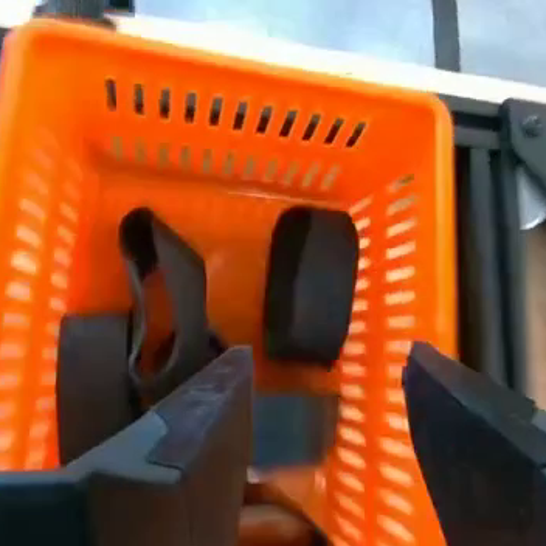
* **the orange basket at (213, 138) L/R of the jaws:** Left.
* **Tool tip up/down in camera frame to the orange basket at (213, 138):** Up.
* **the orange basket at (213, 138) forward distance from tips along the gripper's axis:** 6.2 centimetres.
